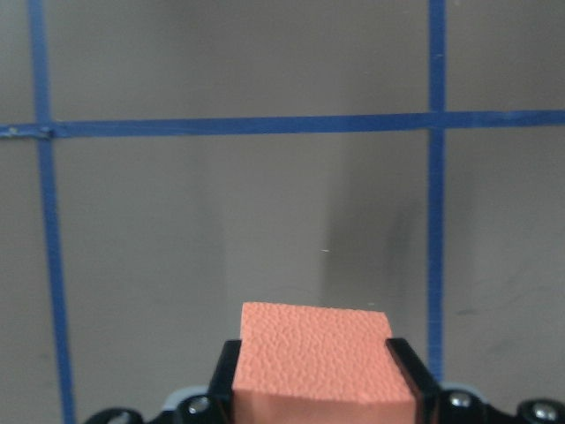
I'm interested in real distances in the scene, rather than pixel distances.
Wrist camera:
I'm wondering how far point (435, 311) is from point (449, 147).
102 mm
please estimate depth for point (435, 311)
259 mm
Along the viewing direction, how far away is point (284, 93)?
249 mm
